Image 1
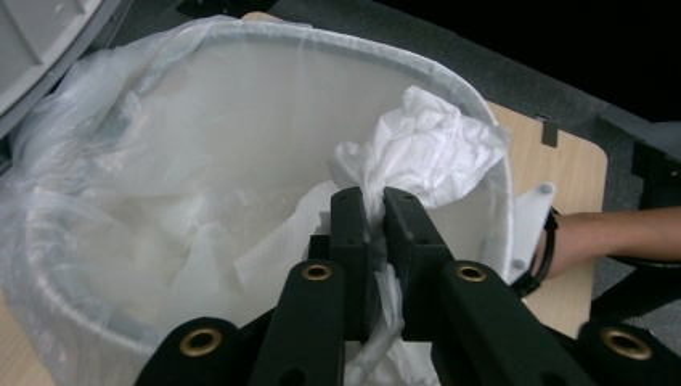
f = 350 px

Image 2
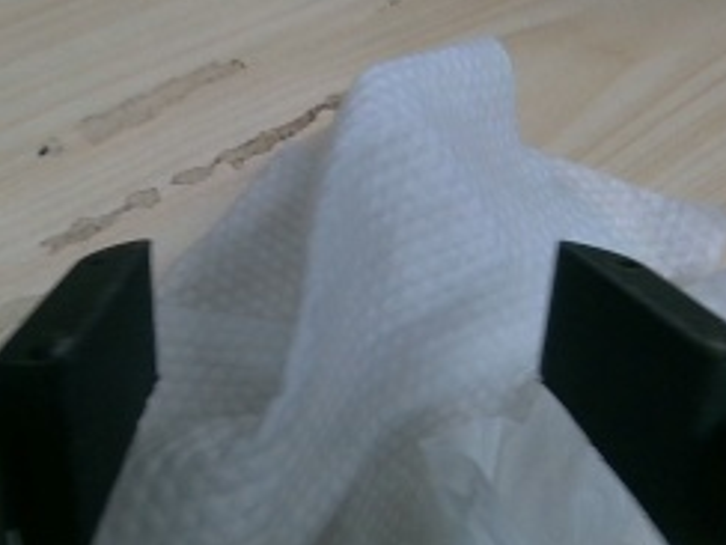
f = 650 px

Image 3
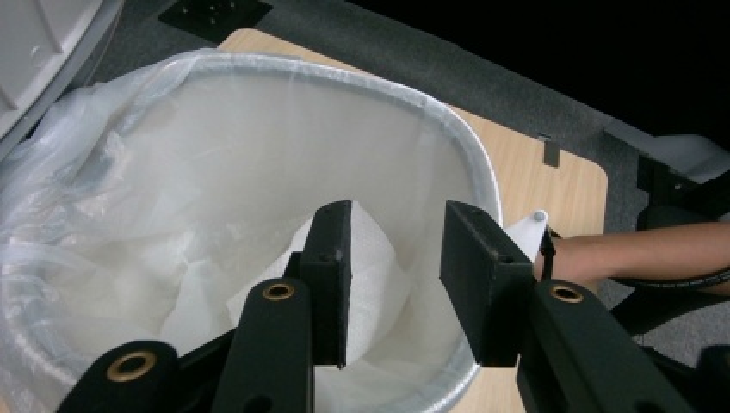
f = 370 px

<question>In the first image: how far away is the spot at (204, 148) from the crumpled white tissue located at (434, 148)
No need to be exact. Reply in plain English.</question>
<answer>Approximately 17 cm.</answer>
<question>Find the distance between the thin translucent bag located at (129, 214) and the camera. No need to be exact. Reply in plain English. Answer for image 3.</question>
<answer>Estimated at 19 cm.</answer>
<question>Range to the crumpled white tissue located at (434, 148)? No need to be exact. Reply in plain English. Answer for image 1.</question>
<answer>I'd estimate 14 cm.</answer>
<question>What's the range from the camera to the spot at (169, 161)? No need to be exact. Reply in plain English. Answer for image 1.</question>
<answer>Its depth is about 21 cm.</answer>
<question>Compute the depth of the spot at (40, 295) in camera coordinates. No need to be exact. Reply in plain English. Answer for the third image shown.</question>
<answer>About 14 cm from the camera.</answer>
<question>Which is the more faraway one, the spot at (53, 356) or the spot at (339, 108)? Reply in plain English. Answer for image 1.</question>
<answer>Looks like the spot at (339, 108).</answer>
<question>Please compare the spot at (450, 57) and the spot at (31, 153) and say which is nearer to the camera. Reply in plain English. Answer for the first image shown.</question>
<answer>The nearer one is the spot at (31, 153).</answer>
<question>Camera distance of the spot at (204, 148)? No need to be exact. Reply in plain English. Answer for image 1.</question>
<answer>I'd estimate 24 cm.</answer>
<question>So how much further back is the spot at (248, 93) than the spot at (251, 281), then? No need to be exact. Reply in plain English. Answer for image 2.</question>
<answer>About 5 cm.</answer>
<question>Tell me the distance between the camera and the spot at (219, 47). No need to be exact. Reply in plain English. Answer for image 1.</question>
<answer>About 21 cm from the camera.</answer>
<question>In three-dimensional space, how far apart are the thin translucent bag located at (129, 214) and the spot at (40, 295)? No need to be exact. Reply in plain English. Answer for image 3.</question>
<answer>Somewhere around 6 cm.</answer>
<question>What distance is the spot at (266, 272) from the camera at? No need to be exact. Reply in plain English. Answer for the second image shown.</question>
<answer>Roughly 11 cm.</answer>
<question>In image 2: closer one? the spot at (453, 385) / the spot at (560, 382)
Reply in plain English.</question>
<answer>The spot at (560, 382) is closer to the camera.</answer>
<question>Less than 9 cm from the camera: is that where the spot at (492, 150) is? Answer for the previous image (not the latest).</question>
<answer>No.</answer>
